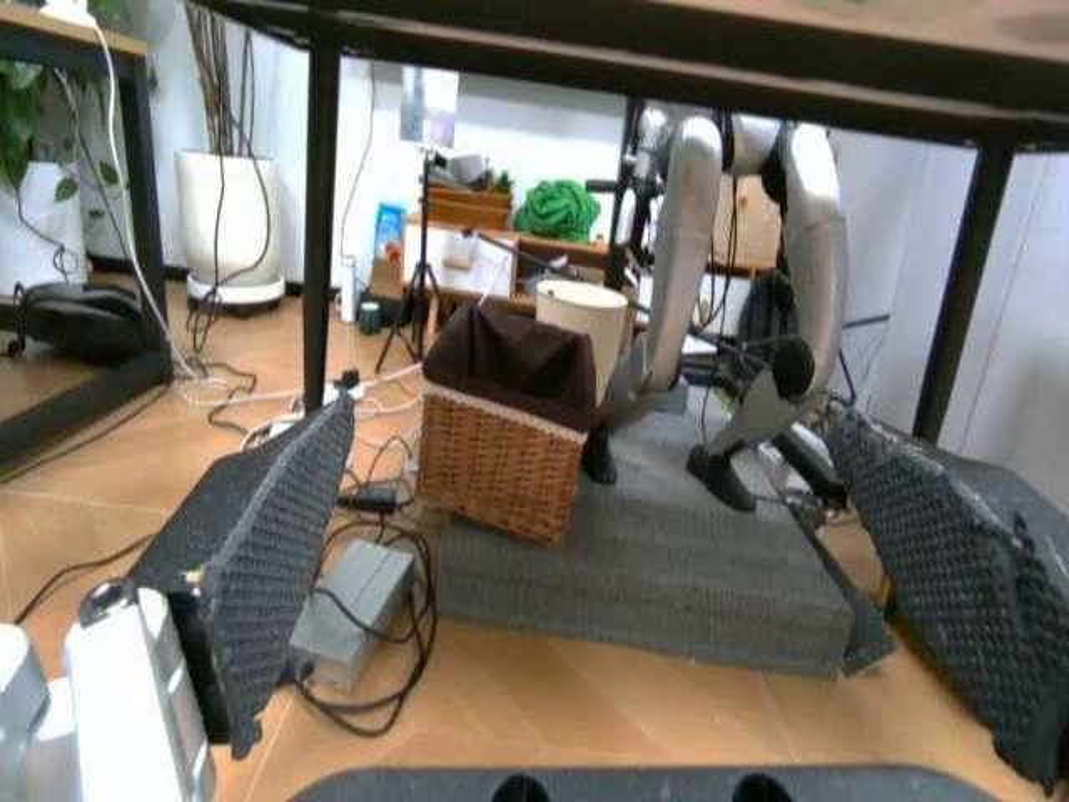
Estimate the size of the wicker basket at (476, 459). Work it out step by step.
Physical span ≈ 29.1 cm
Opposite edges: (421, 442), (573, 491)
Span in pixels = √((573 - 421)² + (491 - 442)²) = 160 px
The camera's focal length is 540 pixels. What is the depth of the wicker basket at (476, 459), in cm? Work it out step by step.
Distance from the camera = focal length · physical span / span in pixels = 540 · 29.1 / 160 = 98.2 cm
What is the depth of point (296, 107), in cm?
247.4
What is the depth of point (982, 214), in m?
0.90
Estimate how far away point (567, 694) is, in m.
0.91
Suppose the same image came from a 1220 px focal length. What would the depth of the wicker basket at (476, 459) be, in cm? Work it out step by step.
Distance from the camera = focal length · physical span / span in pixels = 1220 · 29.1 / 160 = 221.9 cm
